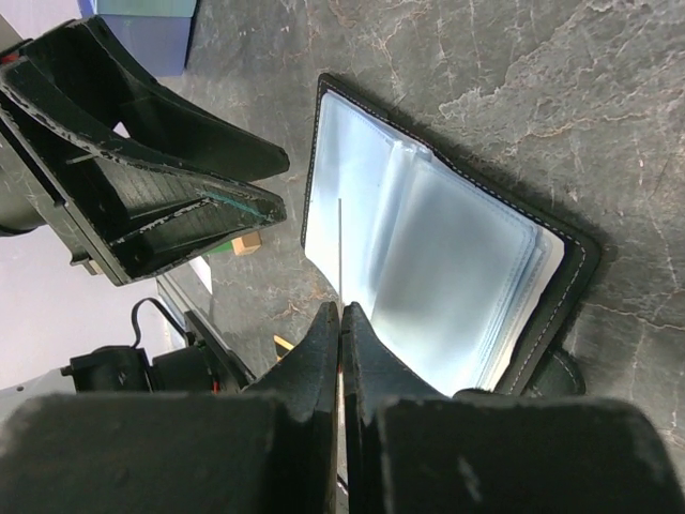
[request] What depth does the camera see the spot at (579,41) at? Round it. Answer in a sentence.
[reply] The spot at (579,41) has a depth from the camera of 5 in.
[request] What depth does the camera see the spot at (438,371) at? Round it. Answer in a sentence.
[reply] The spot at (438,371) has a depth from the camera of 8 in.
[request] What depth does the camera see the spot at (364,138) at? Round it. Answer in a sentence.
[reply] The spot at (364,138) has a depth from the camera of 8 in.
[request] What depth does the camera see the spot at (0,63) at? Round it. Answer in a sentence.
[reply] The spot at (0,63) has a depth from the camera of 7 in.
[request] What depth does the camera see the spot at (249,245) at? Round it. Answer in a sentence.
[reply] The spot at (249,245) has a depth from the camera of 14 in.
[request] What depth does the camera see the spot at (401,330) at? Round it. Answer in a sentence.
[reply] The spot at (401,330) has a depth from the camera of 8 in.
